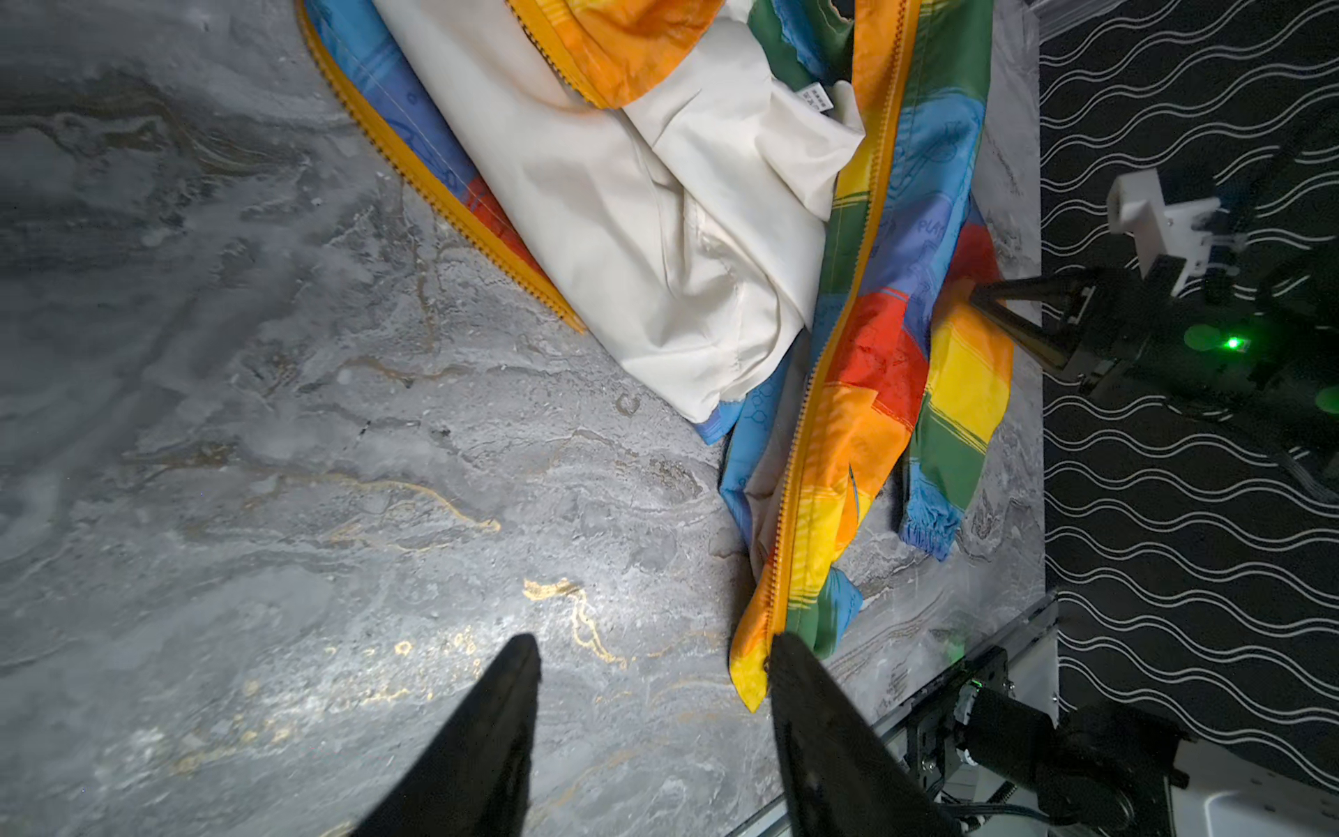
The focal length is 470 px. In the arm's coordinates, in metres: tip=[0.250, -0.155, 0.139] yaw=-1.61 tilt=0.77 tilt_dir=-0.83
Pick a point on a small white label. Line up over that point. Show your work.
Small white label: pixel (816, 97)
Spot straight below the gripper: (480, 534)
Error right in the picture ≈ 0.163 m
Error up in the picture ≈ 0.214 m
Picture right, in the arm's axes = (cos(yaw), sin(yaw)) = (cos(-1.61), sin(-1.61)) = (-0.039, -0.999)
Picture up, in the arm's axes = (-sin(yaw), cos(yaw)) = (0.999, -0.039)
Move = error right * picture right + error up * picture up = 0.163 * (-0.039, -0.999) + 0.214 * (0.999, -0.039) = (0.207, -0.171) m
New position = tip + move = (0.250, -0.155) + (0.207, -0.171) = (0.457, -0.326) m
Distance to move = sqrt(0.207^2 + (-0.171)^2) = 0.268 m
Lined up before moving (within 0.02 m)? 0.268 >= 0.02, so no
